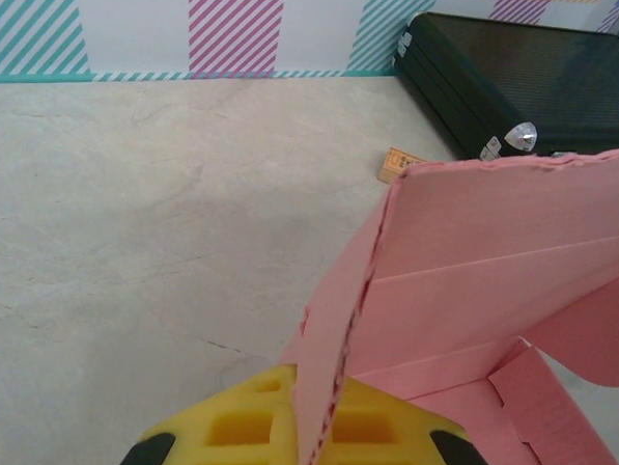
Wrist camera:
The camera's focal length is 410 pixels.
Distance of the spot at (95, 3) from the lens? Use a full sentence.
The camera is separated from the spot at (95, 3) by 0.315 m.
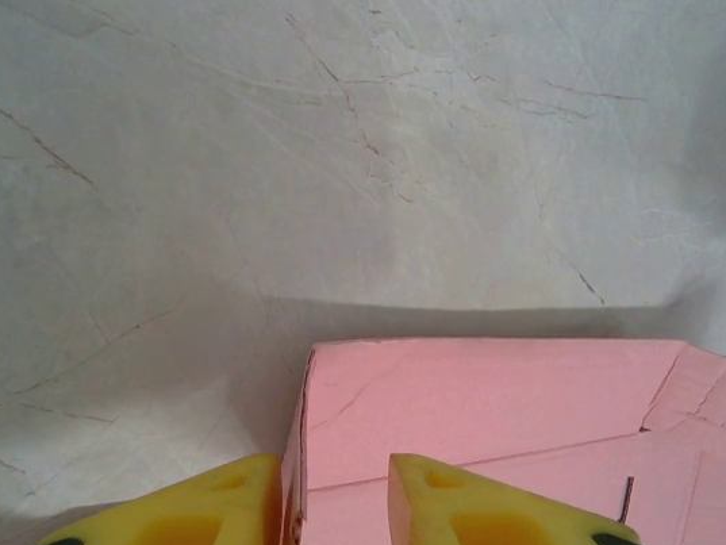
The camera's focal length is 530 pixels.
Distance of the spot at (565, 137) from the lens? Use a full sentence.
The camera is separated from the spot at (565, 137) by 0.159 m.
